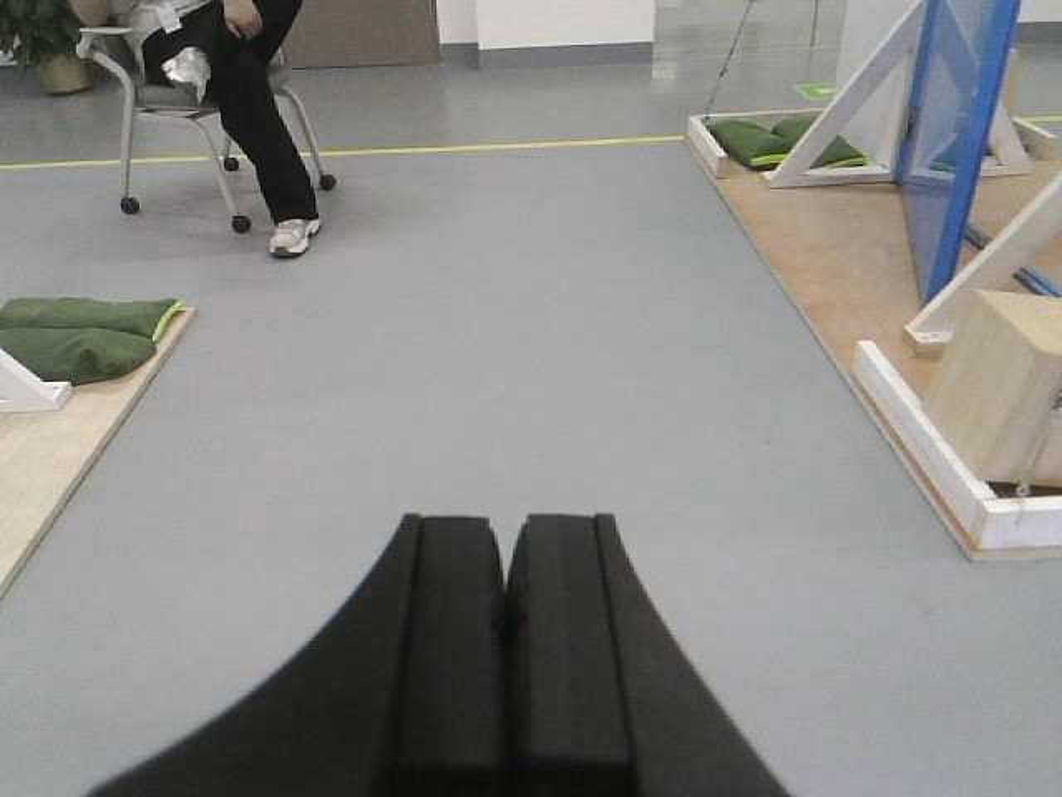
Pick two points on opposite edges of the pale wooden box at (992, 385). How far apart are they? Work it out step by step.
Physical span ≈ 30.3 cm
Endpoints: (992, 293), (992, 480)
Apparent span = 480 − 293 = 187 px
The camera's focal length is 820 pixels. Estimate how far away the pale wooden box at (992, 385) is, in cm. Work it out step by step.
Depth = focal length × physical span ÷ apparent span = 820 × 30.3 ÷ 187 = 132.9 cm
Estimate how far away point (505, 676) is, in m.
0.10
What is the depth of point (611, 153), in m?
3.25
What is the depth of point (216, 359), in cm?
200.3
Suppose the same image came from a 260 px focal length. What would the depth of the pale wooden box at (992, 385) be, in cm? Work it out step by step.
Depth = focal length × physical span ÷ apparent span = 260 × 30.3 ÷ 187 = 42.1 cm
